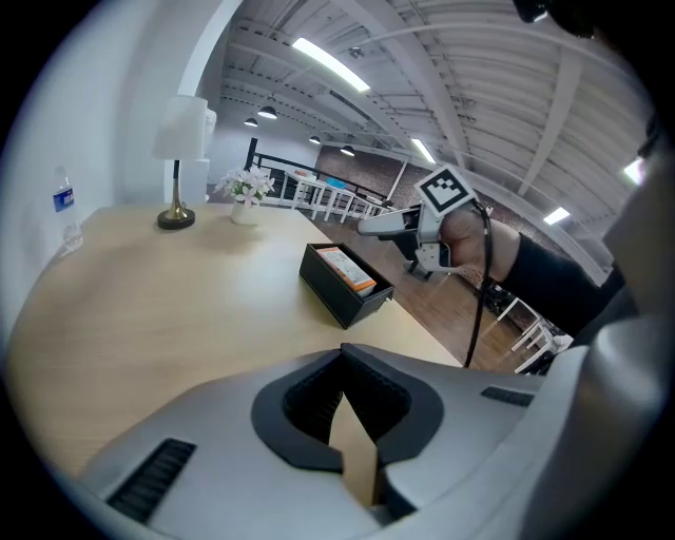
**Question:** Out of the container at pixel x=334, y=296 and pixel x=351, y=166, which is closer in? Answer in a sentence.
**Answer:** When the container at pixel x=334, y=296 and pixel x=351, y=166 are compared by distance to the camera, the closer is the container at pixel x=334, y=296.

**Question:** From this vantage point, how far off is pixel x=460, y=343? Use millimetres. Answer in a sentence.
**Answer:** Seen from the camera, pixel x=460, y=343 lies at a depth of 1657 mm.

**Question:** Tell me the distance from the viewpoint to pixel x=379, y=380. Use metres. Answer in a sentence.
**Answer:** Seen from the camera, pixel x=379, y=380 lies at a depth of 0.069 m.

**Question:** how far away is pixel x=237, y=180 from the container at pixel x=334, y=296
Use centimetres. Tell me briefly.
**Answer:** Straight-line distance, the container at pixel x=334, y=296 to pixel x=237, y=180: 47.2 cm.

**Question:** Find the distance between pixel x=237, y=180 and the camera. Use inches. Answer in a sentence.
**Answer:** From the viewpoint of this photo, pixel x=237, y=180 is 16.5 in away.

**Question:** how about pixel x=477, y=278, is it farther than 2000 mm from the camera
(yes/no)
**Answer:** yes

